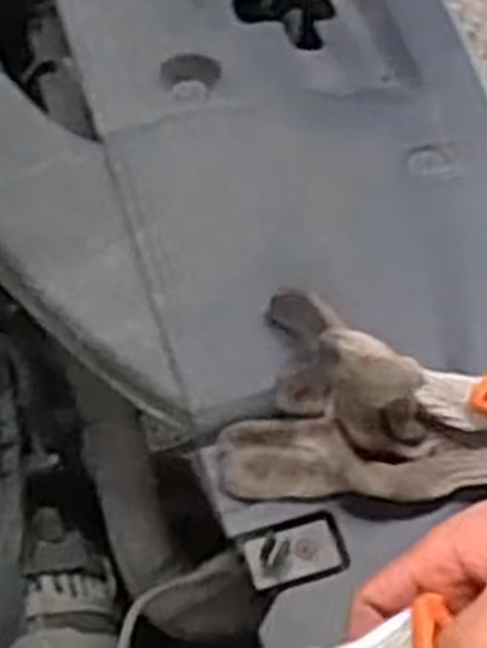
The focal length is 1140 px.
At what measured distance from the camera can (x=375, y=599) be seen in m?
0.405

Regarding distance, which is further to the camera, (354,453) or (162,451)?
(162,451)

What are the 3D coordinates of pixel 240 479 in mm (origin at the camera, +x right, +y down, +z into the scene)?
(-1, 85, 613)

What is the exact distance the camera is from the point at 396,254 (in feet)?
2.312

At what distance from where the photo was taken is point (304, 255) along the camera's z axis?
70.0cm

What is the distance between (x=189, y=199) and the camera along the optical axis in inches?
27.91

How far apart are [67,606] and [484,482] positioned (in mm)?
341

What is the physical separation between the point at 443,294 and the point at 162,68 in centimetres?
24.9

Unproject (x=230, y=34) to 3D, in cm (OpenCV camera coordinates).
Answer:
(-0.7, -19.7, 79.8)

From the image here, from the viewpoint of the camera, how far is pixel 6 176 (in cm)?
72.8

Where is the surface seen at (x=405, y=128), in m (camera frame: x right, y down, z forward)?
(0.106, -0.128, 0.748)

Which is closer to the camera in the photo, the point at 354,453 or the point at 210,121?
the point at 354,453

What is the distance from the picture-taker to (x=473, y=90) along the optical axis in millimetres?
754

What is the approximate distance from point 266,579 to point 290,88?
348 mm

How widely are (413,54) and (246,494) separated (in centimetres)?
34.1

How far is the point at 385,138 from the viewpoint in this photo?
29.36 inches

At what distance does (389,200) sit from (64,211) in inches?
7.92

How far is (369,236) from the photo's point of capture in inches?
27.97

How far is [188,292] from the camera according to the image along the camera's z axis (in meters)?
0.674

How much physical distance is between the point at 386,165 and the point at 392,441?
0.214 metres
